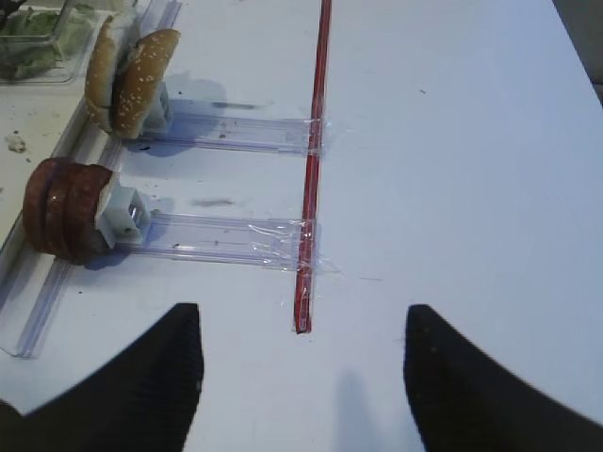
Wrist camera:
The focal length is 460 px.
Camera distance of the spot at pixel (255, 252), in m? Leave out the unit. 0.317
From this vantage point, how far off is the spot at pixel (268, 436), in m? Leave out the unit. 0.249
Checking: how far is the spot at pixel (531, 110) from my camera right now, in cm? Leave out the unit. 41.8
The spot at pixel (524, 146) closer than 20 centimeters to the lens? no
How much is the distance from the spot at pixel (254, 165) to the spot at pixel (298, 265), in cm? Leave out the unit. 9.8
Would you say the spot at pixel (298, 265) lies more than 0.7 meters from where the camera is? no
